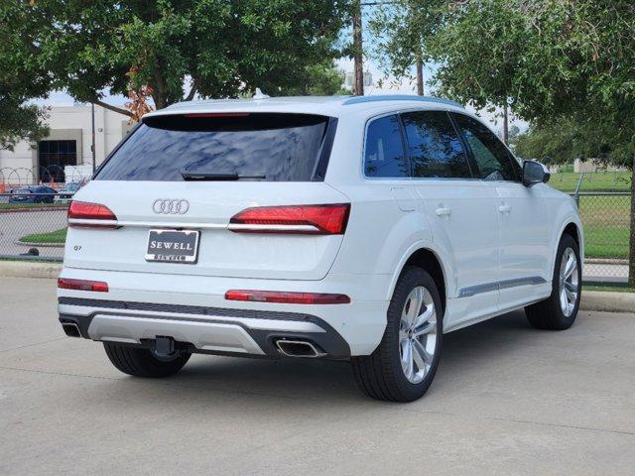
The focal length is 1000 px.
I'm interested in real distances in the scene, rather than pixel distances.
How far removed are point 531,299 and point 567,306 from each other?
109cm

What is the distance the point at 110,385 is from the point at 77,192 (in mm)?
1439

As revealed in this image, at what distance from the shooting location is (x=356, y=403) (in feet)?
20.5

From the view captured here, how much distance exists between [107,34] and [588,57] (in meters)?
13.3

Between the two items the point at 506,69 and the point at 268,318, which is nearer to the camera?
the point at 268,318

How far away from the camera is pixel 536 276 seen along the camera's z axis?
8.19 m

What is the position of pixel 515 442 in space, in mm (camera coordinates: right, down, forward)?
(1048, 1085, 5285)

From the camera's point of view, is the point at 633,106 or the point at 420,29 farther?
the point at 420,29

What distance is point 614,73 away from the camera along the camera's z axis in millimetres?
10281

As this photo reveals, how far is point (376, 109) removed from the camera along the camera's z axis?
632 cm

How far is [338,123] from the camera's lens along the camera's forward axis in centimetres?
586

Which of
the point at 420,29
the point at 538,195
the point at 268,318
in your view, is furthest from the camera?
the point at 420,29

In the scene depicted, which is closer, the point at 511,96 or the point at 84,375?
the point at 84,375

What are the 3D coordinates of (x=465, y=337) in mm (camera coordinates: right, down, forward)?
(1306, 878, 8789)

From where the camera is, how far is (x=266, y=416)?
593 cm

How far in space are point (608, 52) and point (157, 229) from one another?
609 cm

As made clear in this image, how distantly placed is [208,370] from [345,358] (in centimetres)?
198

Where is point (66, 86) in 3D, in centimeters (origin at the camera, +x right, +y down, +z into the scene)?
(-564, -341, 2248)

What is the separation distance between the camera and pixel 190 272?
565 centimetres

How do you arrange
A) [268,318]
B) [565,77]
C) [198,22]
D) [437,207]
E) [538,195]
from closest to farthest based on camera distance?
[268,318] → [437,207] → [538,195] → [565,77] → [198,22]

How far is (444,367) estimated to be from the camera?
738 cm

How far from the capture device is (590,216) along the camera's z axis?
19766mm

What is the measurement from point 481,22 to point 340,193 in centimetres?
561
